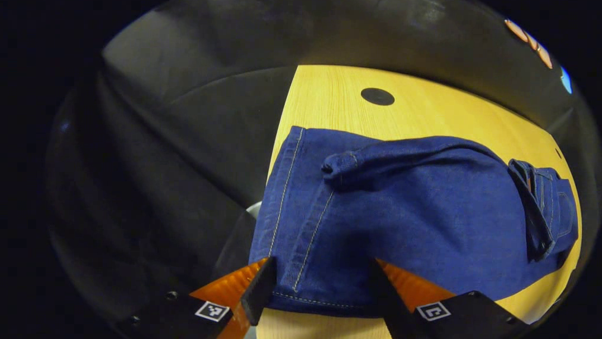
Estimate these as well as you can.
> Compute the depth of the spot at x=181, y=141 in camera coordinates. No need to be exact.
41 cm
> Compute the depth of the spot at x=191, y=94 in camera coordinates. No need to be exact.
34 cm
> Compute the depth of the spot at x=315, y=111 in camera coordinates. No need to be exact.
27 cm
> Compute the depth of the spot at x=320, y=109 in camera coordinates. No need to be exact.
27 cm
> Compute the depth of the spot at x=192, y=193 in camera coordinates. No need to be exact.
48 cm
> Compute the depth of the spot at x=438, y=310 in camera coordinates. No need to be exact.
4 cm
